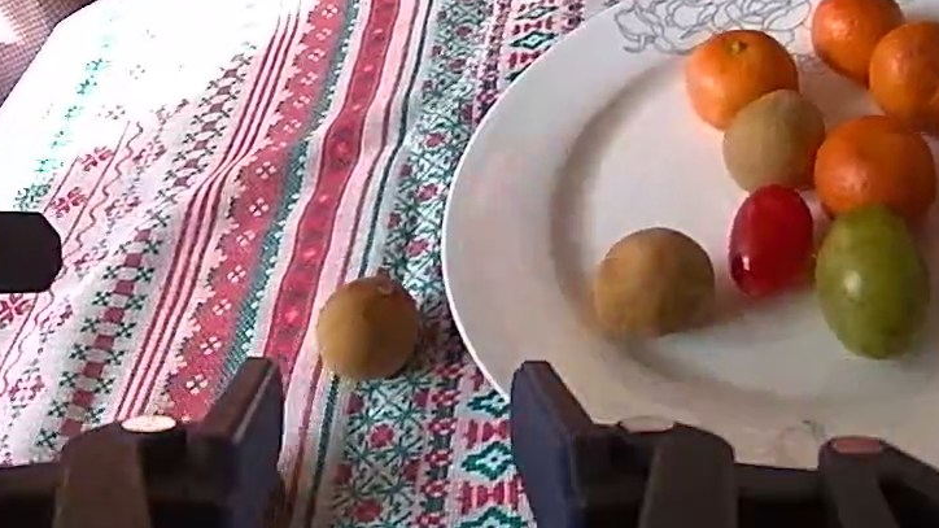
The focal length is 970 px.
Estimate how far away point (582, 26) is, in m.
0.321
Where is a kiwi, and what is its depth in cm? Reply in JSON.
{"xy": [370, 327], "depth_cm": 24.9}
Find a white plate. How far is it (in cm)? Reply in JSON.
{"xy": [593, 152], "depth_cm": 28.8}
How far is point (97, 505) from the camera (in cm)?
7.7
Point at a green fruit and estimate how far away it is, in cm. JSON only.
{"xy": [867, 275], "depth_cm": 19.3}
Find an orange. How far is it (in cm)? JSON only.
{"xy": [867, 164], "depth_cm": 21.6}
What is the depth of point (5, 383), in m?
0.313
